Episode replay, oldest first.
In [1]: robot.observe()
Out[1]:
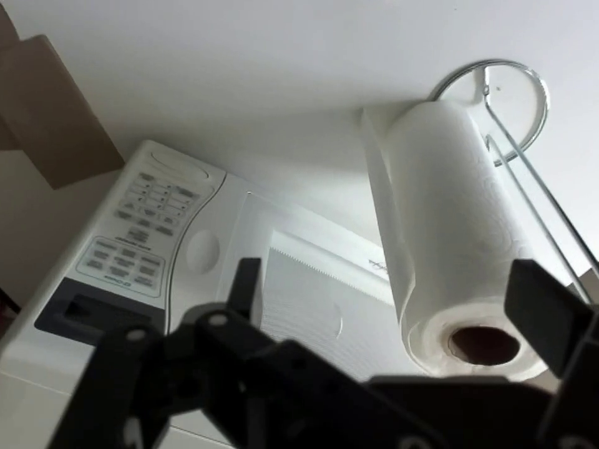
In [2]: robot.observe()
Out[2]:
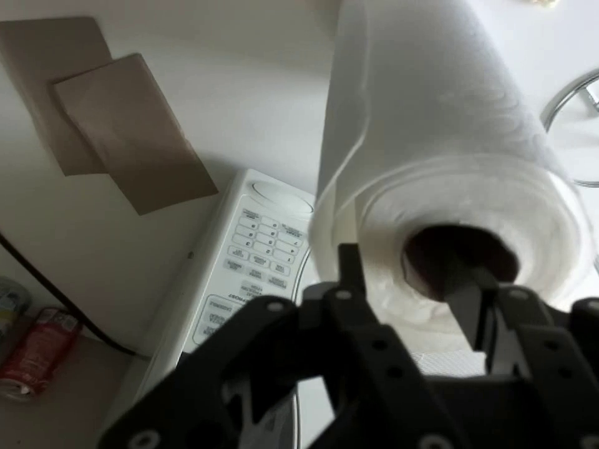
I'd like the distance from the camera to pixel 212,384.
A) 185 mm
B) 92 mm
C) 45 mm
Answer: B) 92 mm
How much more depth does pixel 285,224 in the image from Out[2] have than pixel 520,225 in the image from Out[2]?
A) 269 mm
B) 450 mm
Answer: A) 269 mm
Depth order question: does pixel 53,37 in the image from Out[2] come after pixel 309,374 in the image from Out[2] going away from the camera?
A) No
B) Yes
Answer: B) Yes
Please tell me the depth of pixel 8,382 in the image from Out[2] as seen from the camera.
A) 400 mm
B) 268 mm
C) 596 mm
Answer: C) 596 mm
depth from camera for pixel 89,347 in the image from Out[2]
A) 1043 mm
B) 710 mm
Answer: B) 710 mm
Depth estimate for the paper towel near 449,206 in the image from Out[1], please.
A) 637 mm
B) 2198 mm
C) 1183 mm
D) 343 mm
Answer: D) 343 mm
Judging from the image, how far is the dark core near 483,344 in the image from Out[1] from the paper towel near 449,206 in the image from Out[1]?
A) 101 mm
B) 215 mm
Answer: A) 101 mm
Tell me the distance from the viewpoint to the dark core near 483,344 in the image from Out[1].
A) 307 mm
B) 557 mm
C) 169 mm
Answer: A) 307 mm
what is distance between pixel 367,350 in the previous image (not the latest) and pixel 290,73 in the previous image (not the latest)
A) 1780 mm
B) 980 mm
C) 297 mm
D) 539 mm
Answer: C) 297 mm
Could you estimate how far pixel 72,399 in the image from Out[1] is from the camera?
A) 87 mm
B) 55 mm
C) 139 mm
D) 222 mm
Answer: A) 87 mm
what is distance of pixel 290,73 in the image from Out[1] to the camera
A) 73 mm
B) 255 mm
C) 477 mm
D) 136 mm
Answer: C) 477 mm
